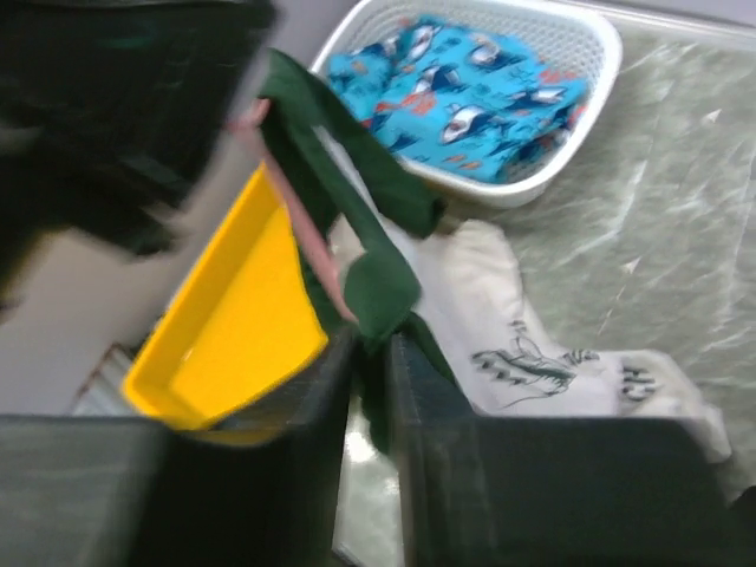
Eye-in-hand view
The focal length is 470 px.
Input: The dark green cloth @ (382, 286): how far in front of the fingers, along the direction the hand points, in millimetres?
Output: Counting only the direction the gripper points, the dark green cloth @ (382, 286) is ahead of the jaw tips by 10 mm.
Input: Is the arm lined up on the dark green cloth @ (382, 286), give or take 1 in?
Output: Yes
